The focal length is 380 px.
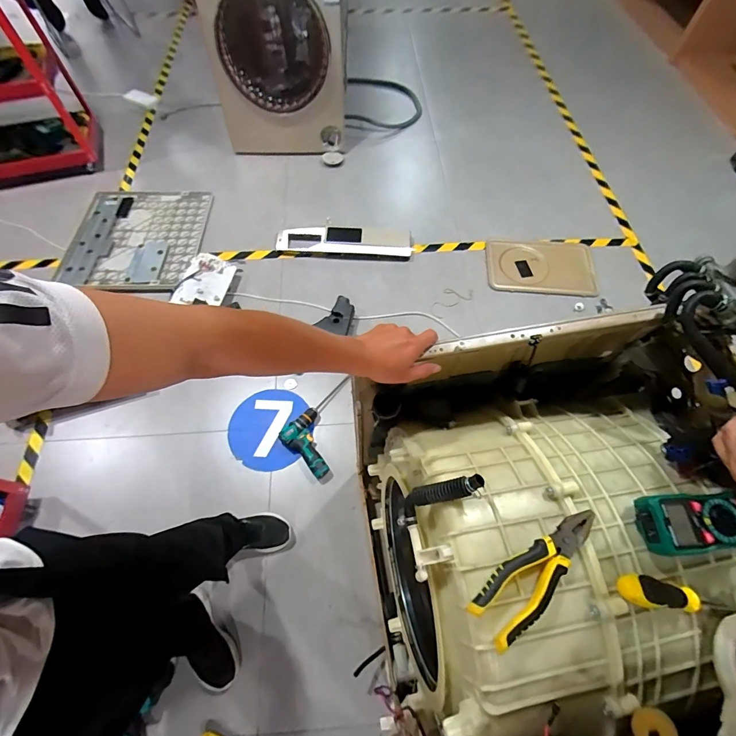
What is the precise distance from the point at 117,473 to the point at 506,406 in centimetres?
124.1

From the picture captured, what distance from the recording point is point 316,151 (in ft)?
6.205

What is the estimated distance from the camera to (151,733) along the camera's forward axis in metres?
0.919

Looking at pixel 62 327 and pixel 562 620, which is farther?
pixel 562 620

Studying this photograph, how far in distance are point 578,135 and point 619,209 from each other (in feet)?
1.913

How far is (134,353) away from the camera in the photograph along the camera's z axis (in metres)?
0.247

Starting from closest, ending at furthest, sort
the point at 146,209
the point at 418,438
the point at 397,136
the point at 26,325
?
the point at 26,325 < the point at 418,438 < the point at 146,209 < the point at 397,136

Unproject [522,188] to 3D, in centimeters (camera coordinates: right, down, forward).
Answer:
(74.6, -86.8, 182.2)

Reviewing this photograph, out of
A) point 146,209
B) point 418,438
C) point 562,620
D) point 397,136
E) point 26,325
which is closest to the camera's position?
point 26,325

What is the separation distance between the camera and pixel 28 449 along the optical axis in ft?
4.086

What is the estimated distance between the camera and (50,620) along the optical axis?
423mm

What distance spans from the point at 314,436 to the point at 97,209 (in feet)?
4.925

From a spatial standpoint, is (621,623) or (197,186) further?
(197,186)

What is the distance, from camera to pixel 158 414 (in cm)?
131.0

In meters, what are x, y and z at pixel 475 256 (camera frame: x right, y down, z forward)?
(0.457, -0.477, 1.614)

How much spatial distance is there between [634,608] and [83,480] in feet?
4.744

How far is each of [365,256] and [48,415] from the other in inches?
50.71

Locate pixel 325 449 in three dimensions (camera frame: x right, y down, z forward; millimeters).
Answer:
(-144, 275, 1269)

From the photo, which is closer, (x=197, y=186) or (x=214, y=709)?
(x=214, y=709)

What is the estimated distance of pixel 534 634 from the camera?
0.431 m

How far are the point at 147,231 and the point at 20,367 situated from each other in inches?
70.25

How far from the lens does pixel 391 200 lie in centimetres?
179.4

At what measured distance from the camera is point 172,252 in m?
1.605
